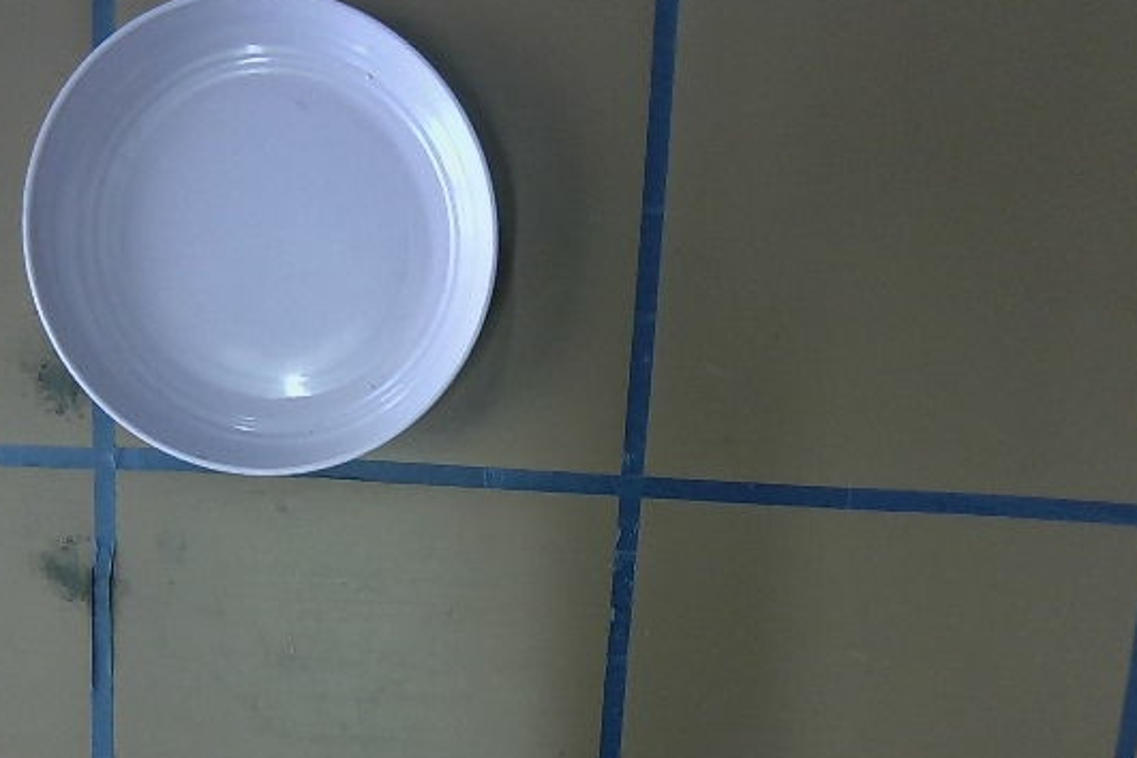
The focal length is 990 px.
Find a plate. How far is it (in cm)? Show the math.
Location: (262, 219)
Edges: (24, 230), (495, 230)
Apparent size = 495 - 24 = 471 px
Actual size ≈ 19.7 cm
Depth = focal length * actual size / apparent size = 990 * 19.7 / 471 = 41.4 cm
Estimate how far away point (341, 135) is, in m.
0.43
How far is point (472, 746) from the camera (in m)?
0.47
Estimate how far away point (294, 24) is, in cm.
40.7
